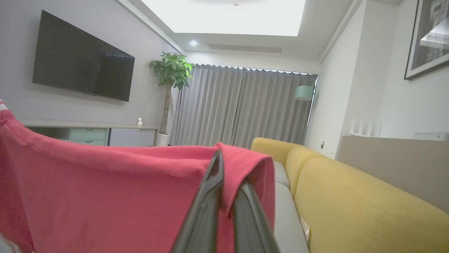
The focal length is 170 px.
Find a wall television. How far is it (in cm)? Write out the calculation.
Pixel: (80, 63)
Opposite edges: (77, 91), (89, 34)
Span in the image = sqrt((89 - 77)^2 + (91 - 34)^2) = 58 px
Actual span ≈ 72.9 cm
Distance = focal length * actual span / span in the image = 170 * 72.9 / 58 = 213.7 cm
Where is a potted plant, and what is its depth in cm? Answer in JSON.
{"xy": [170, 70], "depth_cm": 323.8}
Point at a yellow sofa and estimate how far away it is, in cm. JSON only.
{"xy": [350, 196], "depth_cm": 61.6}
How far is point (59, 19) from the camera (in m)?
1.739
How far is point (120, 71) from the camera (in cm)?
255.9
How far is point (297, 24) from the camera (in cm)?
249.0
